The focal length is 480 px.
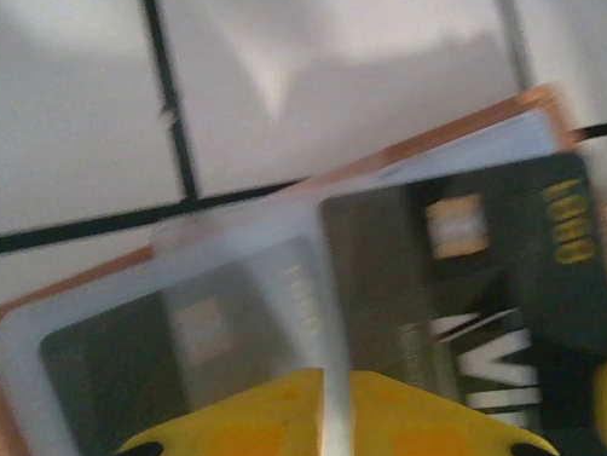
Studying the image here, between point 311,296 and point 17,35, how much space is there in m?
0.08

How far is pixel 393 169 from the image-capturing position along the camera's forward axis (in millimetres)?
120

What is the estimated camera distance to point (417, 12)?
0.417ft

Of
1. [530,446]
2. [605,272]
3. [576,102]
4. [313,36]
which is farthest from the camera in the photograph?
[576,102]

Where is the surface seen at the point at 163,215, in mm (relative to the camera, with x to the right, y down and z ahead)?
(-30, -3, 105)

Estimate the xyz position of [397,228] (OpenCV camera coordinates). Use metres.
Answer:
(0.020, 0.000, 0.100)

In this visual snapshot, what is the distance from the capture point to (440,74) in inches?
5.00

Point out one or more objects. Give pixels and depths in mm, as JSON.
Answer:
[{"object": "dark card", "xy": [475, 277], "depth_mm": 96}]

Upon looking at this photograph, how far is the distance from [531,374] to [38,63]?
11.9 centimetres

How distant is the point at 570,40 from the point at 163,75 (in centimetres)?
12.0

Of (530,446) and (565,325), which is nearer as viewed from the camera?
(530,446)

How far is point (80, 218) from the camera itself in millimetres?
100

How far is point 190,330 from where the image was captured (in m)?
0.10

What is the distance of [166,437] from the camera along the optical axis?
0.07 meters

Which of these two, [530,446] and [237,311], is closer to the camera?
[530,446]

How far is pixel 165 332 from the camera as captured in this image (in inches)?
4.03

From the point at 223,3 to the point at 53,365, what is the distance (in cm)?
8.7

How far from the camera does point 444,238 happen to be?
3.83 inches
